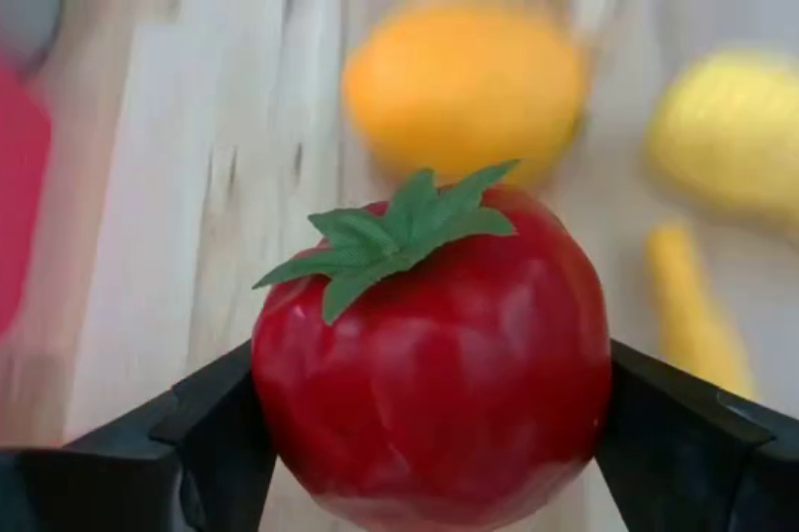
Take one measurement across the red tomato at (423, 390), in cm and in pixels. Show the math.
Actual size ~ 5.8 cm
Edges: (281, 454), (603, 310)
Apparent size = sqrt((603 - 281)**2 + (454 - 310)**2) = 353 px
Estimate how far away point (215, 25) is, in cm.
20.9
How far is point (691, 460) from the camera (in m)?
0.07
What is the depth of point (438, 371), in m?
0.07
